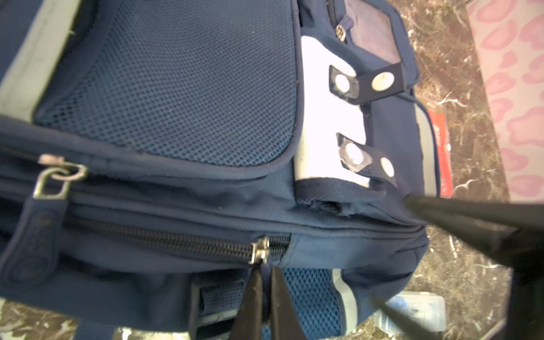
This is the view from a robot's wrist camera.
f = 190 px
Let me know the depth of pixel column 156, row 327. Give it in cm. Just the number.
9.3

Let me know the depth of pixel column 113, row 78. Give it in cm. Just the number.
7.4

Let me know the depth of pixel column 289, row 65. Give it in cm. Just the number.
12.2

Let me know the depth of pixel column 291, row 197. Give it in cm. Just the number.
10.8

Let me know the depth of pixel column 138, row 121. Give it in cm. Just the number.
7.3

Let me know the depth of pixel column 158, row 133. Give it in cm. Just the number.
7.5

